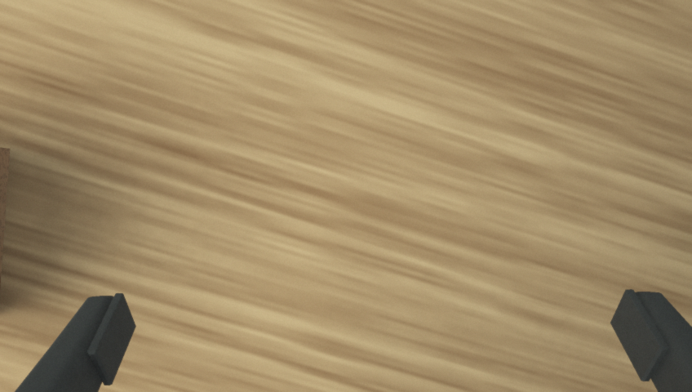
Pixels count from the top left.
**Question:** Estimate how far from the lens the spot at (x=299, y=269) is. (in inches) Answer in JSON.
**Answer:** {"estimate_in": 9.0}

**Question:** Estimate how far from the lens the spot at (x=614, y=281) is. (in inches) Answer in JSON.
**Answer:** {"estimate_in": 9.4}

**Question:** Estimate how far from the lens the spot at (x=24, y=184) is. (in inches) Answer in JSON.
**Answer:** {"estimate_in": 8.6}

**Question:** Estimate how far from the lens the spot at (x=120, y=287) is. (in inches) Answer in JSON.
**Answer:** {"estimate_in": 8.8}

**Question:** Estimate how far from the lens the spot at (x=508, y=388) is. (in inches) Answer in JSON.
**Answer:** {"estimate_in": 9.3}

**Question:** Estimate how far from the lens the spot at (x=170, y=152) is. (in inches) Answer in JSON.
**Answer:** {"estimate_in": 8.8}

